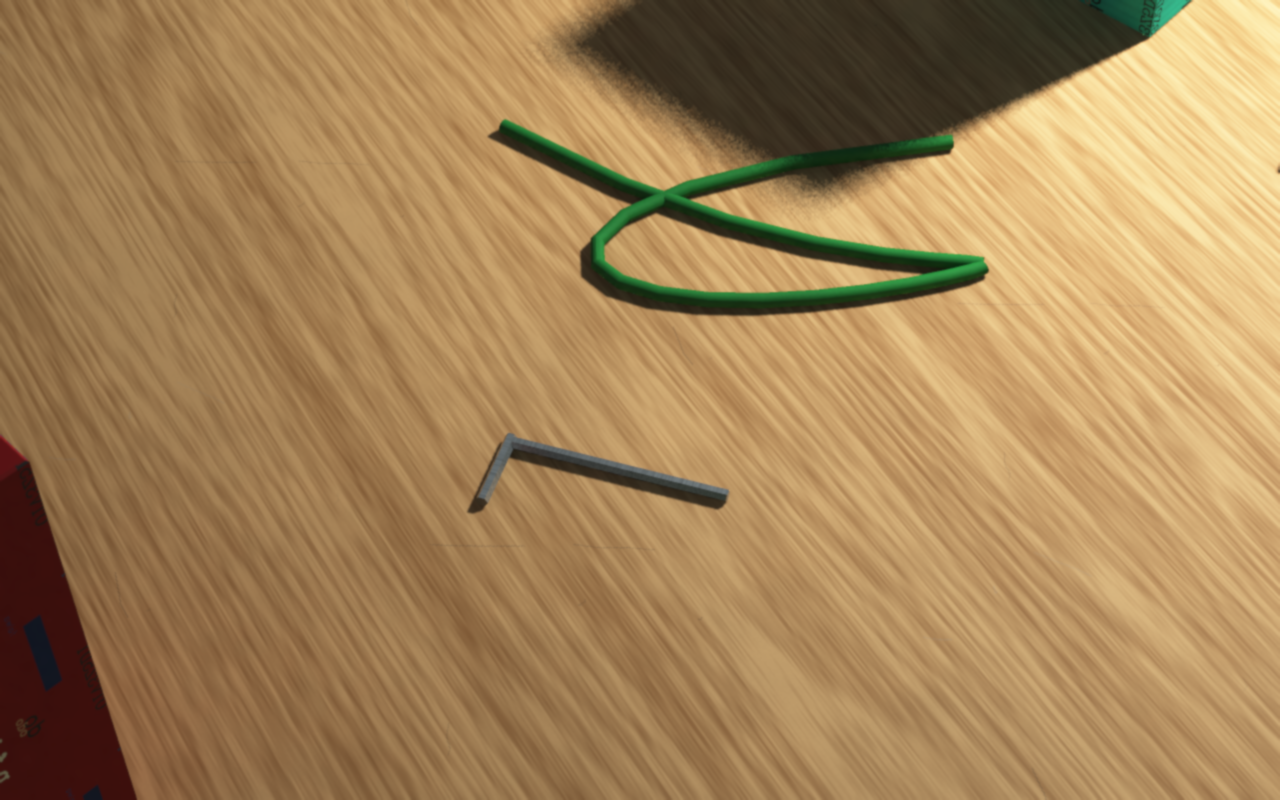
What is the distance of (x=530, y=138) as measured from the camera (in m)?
0.885

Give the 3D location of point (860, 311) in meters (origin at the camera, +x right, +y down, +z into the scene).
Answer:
(0.078, -0.031, 0.833)

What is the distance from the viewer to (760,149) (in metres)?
0.888

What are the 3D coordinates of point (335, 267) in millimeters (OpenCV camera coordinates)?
(-110, -48, 848)

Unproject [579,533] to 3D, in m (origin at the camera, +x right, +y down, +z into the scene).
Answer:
(-0.020, 0.044, 0.769)

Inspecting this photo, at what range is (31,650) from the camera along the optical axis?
600mm

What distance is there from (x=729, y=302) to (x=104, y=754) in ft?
0.942

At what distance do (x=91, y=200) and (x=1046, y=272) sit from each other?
35.2 centimetres

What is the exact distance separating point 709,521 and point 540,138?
0.188 metres

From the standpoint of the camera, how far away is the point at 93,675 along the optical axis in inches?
24.64

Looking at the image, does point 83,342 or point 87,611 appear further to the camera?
point 83,342

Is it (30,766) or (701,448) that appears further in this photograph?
(701,448)

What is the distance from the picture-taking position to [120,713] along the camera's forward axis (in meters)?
0.724

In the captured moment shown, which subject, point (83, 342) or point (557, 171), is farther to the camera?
point (557, 171)

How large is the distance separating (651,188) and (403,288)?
0.100 m

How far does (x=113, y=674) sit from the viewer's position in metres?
0.734

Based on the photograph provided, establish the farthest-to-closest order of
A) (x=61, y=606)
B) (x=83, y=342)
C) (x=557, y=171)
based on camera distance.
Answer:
(x=557, y=171) > (x=83, y=342) > (x=61, y=606)

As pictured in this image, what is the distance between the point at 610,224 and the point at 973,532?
18.2 centimetres

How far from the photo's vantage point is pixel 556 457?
0.787 m

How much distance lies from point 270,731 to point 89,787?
0.077 metres

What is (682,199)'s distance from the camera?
2.829 feet

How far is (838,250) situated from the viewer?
847 mm

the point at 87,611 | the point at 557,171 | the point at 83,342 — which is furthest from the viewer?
the point at 557,171
